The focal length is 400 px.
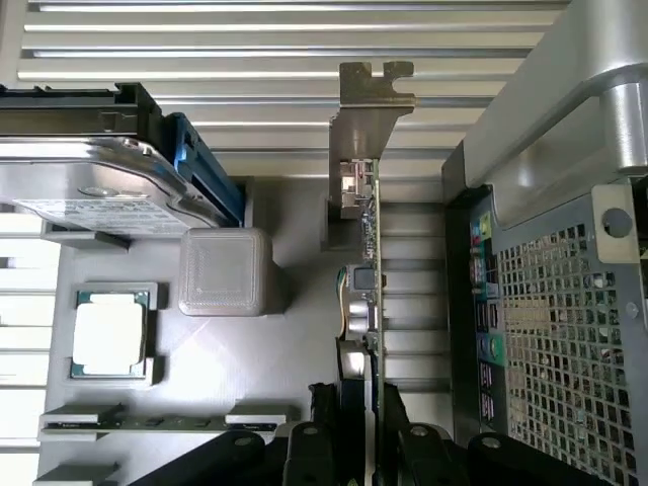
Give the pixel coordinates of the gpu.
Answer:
(370, 262)

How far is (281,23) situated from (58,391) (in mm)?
307

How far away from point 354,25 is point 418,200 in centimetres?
14.6

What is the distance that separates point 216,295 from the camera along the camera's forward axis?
128 mm

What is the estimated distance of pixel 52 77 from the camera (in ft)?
0.993

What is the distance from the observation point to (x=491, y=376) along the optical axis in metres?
0.227

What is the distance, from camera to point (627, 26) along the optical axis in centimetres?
11.5

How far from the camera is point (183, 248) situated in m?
0.132

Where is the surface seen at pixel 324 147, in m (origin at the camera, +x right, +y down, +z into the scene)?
(0.001, -0.073, 0.290)

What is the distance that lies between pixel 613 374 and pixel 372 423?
3.20 inches

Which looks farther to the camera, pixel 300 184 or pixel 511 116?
pixel 300 184

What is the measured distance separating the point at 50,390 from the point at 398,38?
0.350 meters

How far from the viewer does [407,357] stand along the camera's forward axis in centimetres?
26.7

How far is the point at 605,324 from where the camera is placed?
0.433 ft

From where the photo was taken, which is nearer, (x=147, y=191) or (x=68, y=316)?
(x=147, y=191)

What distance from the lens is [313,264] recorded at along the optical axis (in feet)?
0.896

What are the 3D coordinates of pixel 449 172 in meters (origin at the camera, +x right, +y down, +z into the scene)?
(0.082, -0.049, 0.259)

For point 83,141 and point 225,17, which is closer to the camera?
point 83,141
